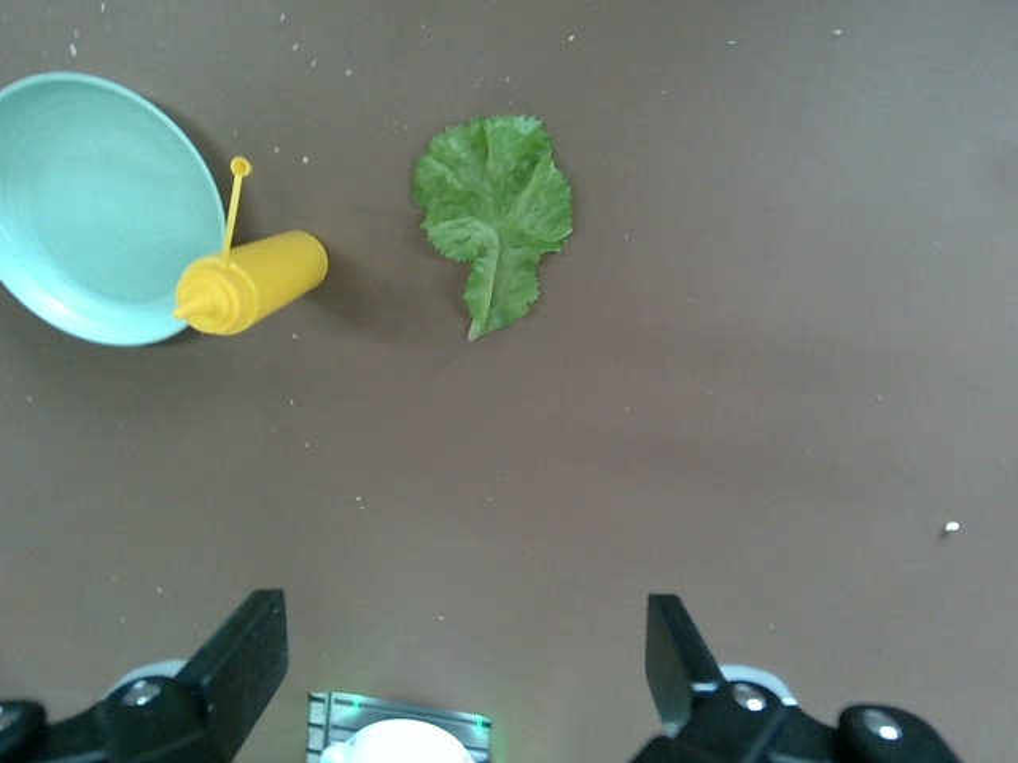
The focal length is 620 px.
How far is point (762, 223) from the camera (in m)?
0.472
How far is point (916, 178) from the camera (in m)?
0.457
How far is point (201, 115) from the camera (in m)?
0.458
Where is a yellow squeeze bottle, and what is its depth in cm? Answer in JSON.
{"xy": [247, 285], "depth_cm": 36.1}
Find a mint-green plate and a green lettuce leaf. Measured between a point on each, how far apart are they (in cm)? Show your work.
Mint-green plate: pixel (96, 209), depth ≈ 48.0 cm
Green lettuce leaf: pixel (497, 215), depth ≈ 46.9 cm
Gap in the image plane ≈ 31.6 cm
Depth gap = 48.0 - 46.9 = 1.1 cm
Distance = √(gap in the image plane² + depth gap²) = √(31.6² + 1.1²) = 31.6 cm
